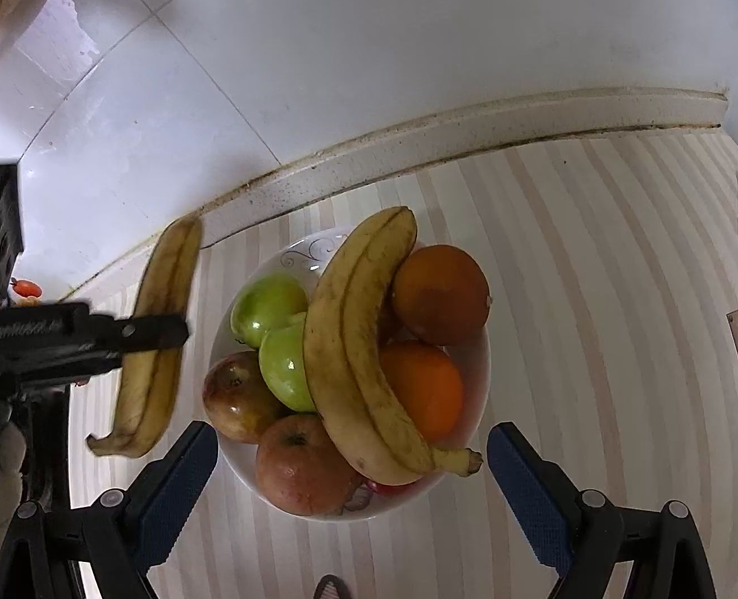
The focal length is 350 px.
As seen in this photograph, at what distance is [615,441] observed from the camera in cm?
17.4

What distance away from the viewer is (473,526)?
183mm

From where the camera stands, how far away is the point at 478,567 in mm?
169

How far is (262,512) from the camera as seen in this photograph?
0.741 ft

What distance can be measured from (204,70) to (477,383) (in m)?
0.284

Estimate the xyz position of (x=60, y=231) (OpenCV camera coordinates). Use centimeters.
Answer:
(-35.5, -9.0, 27.7)

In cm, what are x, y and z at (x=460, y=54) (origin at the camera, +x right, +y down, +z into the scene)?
(7.3, -19.3, 21.3)

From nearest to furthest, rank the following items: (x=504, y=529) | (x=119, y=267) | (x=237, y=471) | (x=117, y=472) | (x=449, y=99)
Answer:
1. (x=504, y=529)
2. (x=237, y=471)
3. (x=449, y=99)
4. (x=117, y=472)
5. (x=119, y=267)

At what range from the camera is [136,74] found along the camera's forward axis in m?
0.171

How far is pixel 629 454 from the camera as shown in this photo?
0.166 m

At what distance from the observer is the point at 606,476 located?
166mm

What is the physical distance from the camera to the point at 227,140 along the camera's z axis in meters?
0.257

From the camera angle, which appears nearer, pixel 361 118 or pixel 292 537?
pixel 292 537

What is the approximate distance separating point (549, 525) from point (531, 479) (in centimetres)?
1.5

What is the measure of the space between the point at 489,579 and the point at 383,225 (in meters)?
0.238

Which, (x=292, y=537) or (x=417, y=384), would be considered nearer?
(x=417, y=384)

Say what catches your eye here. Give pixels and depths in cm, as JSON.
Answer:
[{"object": "white bowl", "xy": [477, 374], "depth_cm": 19.3}, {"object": "desk", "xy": [606, 262], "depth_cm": 22.1}]

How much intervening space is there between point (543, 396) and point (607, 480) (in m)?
0.078
